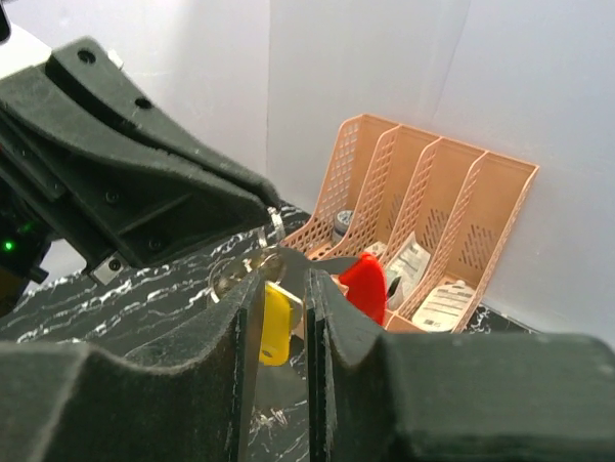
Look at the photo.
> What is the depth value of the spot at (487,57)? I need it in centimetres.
Looks like 64.0 centimetres.
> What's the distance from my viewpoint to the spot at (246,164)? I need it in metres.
About 1.000 metres.
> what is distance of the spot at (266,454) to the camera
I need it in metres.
It's about 0.489 metres away.
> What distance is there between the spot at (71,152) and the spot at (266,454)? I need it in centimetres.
Close to 44.2 centimetres.
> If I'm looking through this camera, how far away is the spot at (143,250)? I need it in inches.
The spot at (143,250) sits about 7.7 inches away.
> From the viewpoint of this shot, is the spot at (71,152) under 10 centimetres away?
no
